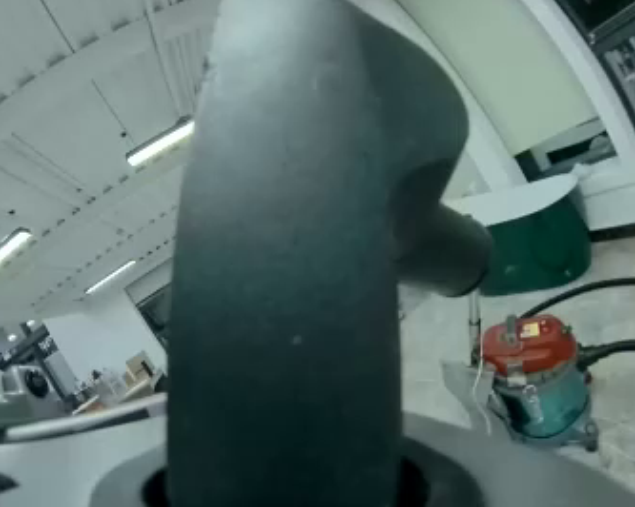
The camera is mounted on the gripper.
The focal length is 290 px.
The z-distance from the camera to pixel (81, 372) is 526 centimetres.
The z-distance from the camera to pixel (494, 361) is 79 centimetres.
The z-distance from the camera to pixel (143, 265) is 551 centimetres.
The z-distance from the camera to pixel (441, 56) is 185 centimetres.
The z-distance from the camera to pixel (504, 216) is 157 centimetres.
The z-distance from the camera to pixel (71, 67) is 126 centimetres.
